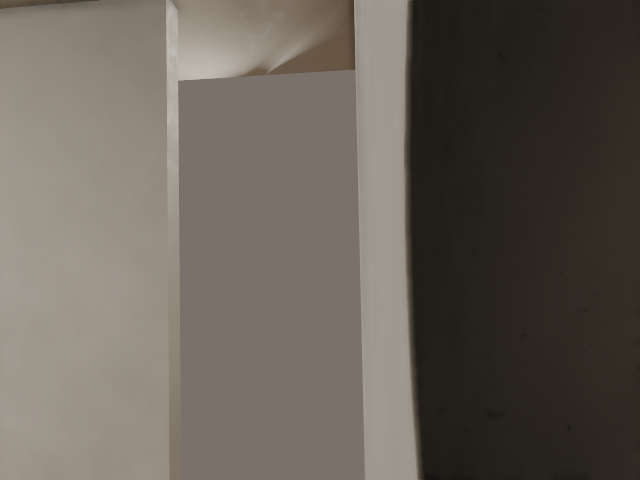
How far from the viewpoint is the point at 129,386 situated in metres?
1.240

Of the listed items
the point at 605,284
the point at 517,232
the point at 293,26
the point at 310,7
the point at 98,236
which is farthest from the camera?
the point at 293,26

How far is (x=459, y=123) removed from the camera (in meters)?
0.287

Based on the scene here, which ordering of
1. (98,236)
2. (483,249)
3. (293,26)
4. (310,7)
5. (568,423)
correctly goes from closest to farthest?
(568,423) < (483,249) < (98,236) < (310,7) < (293,26)

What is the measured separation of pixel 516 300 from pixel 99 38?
4.925 feet

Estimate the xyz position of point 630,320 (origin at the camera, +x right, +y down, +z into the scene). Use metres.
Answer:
(0.083, 0.022, 0.110)

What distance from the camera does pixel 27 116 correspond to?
51.21 inches

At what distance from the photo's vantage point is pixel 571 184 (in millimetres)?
139

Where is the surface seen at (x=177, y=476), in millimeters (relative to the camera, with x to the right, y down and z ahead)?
(-443, 735, 1272)

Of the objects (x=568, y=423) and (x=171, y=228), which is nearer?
(x=568, y=423)

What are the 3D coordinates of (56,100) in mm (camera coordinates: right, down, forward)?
(-833, -441, 1293)

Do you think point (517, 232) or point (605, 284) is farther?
point (517, 232)

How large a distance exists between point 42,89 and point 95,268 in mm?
597

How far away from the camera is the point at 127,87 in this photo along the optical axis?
1272 mm

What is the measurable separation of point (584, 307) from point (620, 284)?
2.1 cm

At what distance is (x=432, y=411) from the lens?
0.426 m

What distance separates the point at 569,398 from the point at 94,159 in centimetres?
141.3

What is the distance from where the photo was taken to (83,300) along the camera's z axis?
4.143ft

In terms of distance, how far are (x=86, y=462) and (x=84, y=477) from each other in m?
0.045

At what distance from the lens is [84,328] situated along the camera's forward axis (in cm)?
126.0

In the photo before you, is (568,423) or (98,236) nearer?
(568,423)

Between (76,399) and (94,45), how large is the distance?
1.102 m

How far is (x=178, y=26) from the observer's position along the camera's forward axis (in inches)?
56.89
